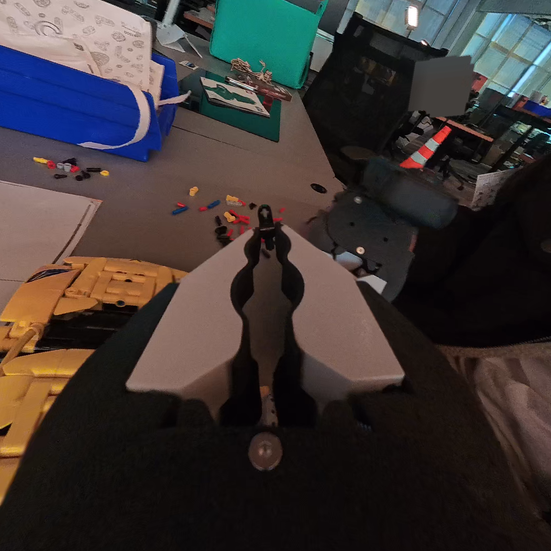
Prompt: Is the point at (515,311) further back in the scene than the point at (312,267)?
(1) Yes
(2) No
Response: (1)

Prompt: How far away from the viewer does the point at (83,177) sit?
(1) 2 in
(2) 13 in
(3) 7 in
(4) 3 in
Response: (2)

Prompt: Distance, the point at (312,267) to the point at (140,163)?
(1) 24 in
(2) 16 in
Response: (2)

